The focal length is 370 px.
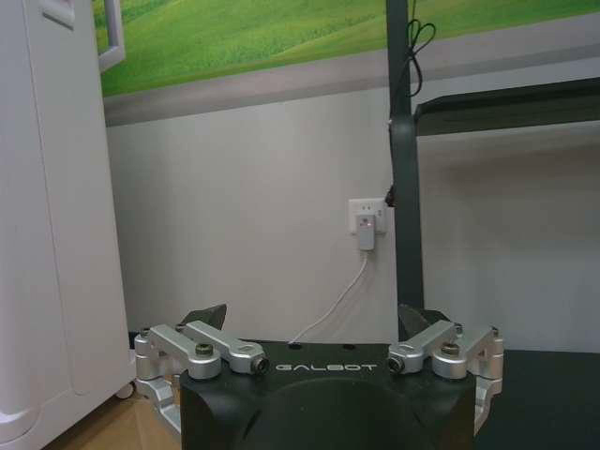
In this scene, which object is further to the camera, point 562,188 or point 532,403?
point 562,188

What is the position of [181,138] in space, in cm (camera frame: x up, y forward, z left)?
(24.9, 100.8, 31.5)

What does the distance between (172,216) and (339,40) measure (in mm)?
638

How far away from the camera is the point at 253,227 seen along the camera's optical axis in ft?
3.219

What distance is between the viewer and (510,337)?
82.9cm

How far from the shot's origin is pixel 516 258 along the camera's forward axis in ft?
2.666

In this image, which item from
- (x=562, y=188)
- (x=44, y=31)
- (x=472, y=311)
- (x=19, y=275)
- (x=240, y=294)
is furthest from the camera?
(x=240, y=294)

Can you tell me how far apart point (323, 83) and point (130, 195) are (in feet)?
2.095

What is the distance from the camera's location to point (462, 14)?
2.569ft

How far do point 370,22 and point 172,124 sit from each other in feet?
1.872

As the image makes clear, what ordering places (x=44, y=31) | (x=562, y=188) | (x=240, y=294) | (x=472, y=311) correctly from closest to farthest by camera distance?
(x=44, y=31) < (x=562, y=188) < (x=472, y=311) < (x=240, y=294)

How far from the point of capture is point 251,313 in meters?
1.014

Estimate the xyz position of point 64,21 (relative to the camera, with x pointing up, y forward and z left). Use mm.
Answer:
(392, 685, 437)

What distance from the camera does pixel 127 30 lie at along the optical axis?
1.014 meters

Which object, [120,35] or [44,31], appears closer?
[44,31]

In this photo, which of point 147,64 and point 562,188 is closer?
point 562,188

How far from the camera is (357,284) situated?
91.9 cm

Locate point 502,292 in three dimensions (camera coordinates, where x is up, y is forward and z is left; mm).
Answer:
(-146, 829, -471)

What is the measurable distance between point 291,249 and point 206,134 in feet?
1.261

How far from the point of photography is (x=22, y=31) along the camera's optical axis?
1.989 feet

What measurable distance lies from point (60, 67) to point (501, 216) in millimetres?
945

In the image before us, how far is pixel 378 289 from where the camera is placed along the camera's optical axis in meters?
0.906

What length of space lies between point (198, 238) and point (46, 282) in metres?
0.434
